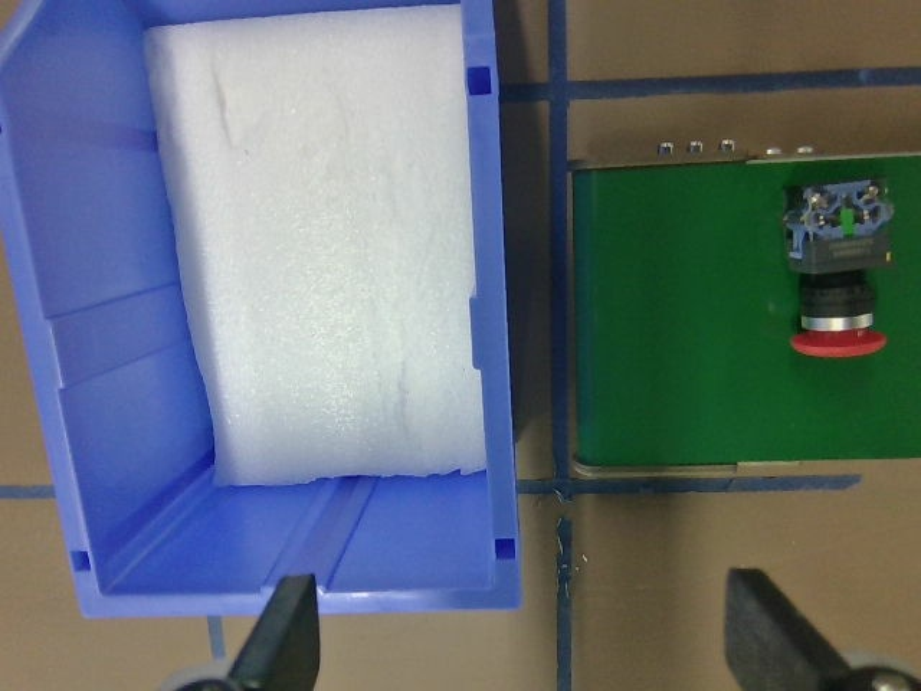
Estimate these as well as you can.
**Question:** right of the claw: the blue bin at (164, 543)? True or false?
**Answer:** false

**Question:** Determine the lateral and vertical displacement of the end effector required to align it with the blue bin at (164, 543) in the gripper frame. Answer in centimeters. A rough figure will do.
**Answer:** It's 17 cm to the left and 6 cm down in the gripper's frame.

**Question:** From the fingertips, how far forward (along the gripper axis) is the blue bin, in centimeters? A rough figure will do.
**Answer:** Estimated 18 cm.

